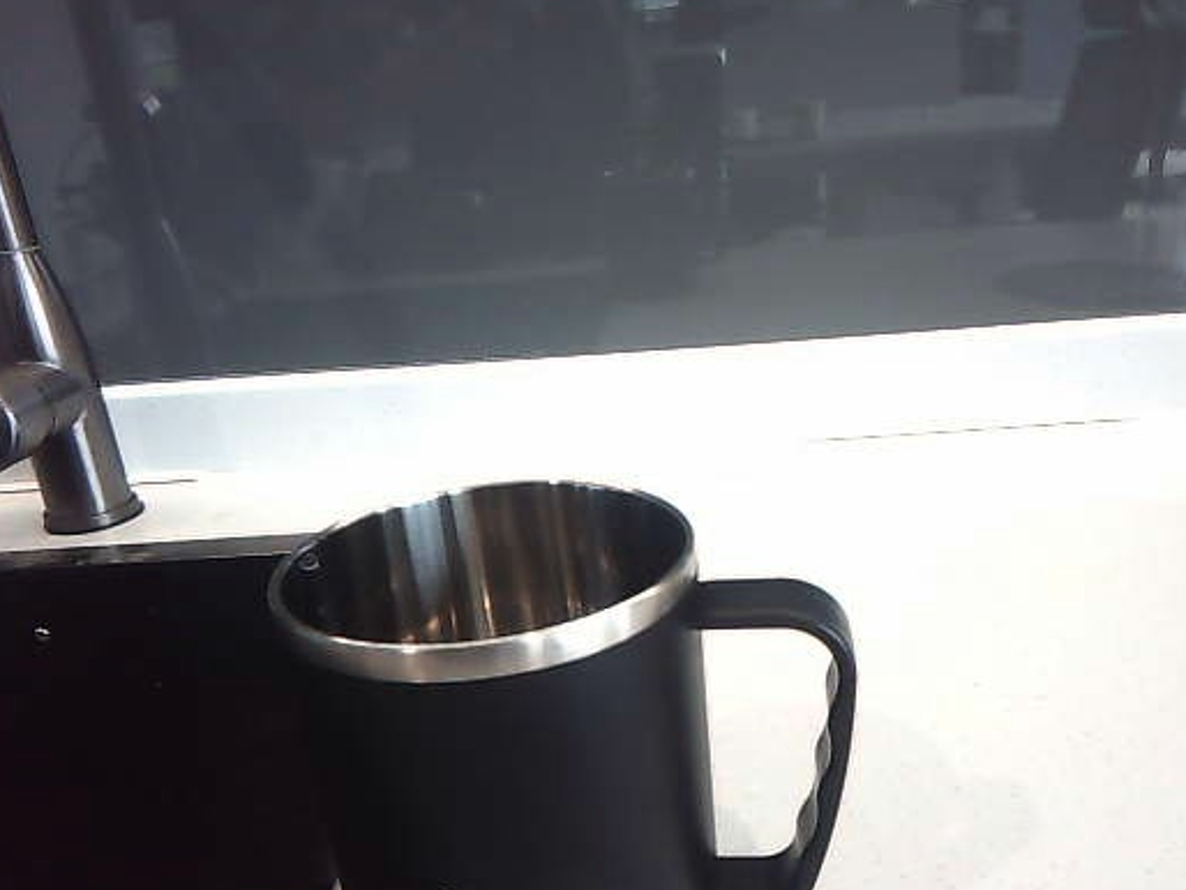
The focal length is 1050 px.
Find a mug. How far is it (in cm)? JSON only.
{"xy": [485, 591], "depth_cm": 25.3}
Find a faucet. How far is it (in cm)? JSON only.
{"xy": [35, 409], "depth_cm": 50.0}
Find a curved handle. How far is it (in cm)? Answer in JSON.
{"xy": [767, 886], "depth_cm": 24.2}
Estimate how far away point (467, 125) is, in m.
0.561
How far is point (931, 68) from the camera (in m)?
0.551
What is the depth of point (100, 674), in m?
0.493
